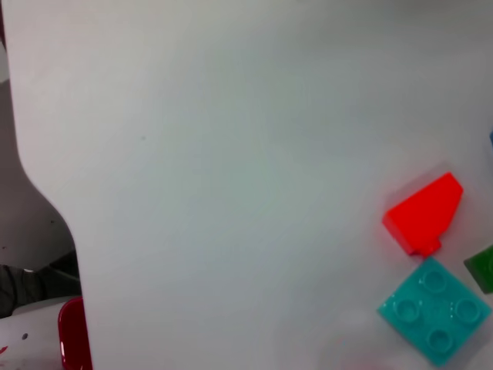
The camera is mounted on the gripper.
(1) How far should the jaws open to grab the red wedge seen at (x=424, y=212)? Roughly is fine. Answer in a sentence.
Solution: To fit around the red wedge seen at (x=424, y=212), the fingers should spread 2 centimetres.
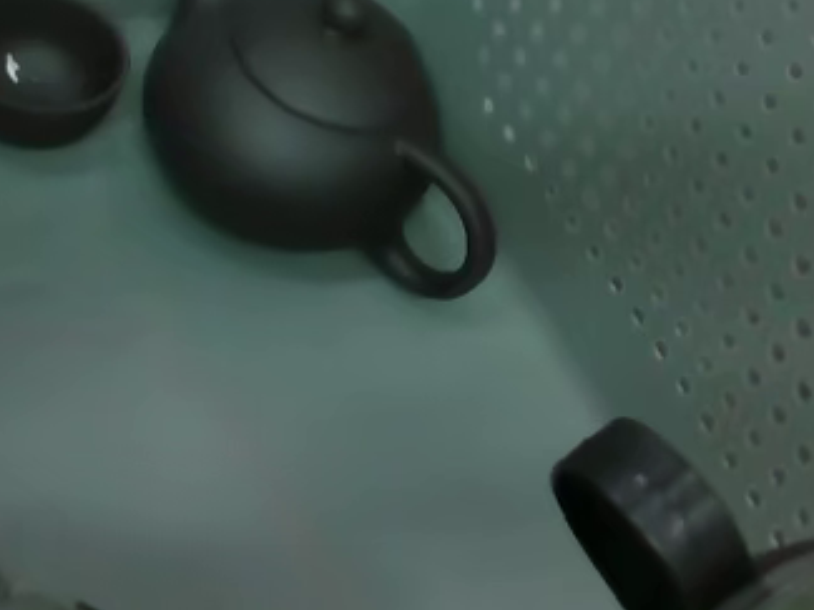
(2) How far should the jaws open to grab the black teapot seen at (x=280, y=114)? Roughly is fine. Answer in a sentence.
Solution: To fit around the black teapot seen at (x=280, y=114), the fingers should spread 8 centimetres.
